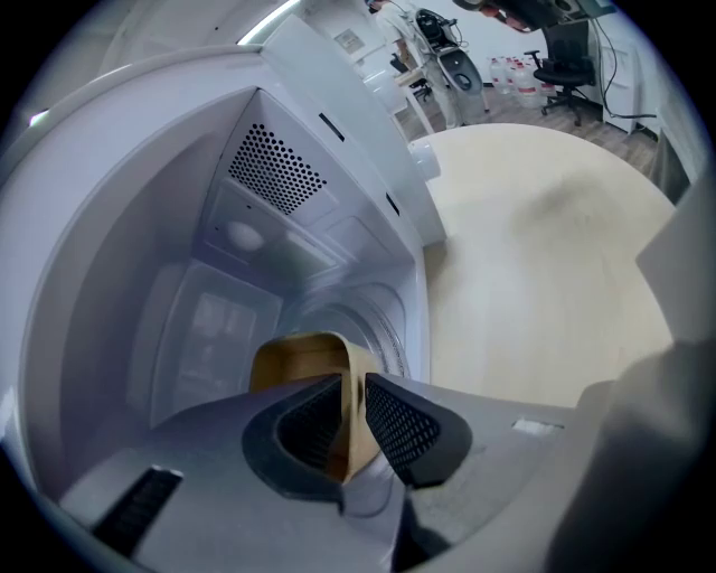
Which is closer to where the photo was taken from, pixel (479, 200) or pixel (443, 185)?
pixel (479, 200)
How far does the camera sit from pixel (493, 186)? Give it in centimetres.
18.7
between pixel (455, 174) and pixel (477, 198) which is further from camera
pixel (455, 174)
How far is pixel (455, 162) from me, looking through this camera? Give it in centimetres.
24.7
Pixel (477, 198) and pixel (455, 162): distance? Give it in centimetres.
11.4
